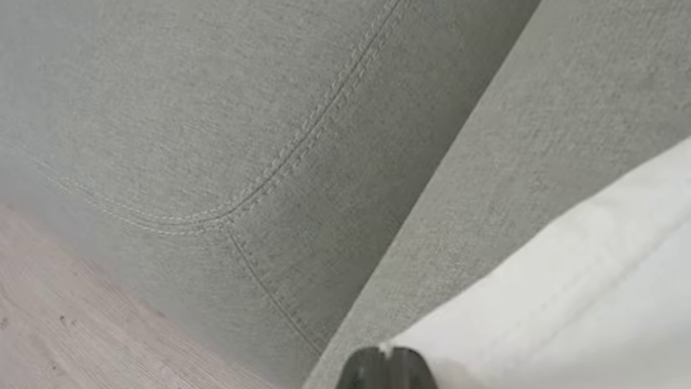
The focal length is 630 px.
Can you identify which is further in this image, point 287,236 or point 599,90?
point 287,236

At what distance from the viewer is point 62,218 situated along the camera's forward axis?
0.445 m

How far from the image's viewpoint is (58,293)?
37.73 inches

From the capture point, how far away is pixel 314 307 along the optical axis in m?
0.344

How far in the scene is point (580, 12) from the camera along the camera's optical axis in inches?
9.42

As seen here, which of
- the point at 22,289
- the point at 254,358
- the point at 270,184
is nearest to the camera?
the point at 270,184

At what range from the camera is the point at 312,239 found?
331 millimetres

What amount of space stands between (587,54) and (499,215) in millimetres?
66

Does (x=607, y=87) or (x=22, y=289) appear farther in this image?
(x=22, y=289)

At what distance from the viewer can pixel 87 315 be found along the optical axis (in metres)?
0.893

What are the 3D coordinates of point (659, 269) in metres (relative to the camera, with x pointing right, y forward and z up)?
(0.076, 0.146, -0.018)

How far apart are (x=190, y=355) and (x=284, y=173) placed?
494 mm

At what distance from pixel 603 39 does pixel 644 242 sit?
9.4cm

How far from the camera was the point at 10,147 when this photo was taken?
48.7 cm

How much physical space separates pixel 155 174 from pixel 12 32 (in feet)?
0.849

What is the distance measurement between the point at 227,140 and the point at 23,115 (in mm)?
219

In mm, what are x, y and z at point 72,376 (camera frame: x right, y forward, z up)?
(-373, 839, -247)

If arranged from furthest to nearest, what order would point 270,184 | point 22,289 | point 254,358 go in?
point 22,289, point 254,358, point 270,184

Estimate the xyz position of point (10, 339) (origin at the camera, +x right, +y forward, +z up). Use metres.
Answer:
(-0.513, 0.958, -0.222)

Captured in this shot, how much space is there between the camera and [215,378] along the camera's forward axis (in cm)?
71.1

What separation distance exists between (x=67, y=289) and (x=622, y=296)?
94.9 cm

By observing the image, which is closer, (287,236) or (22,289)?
(287,236)

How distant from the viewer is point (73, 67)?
0.445 meters
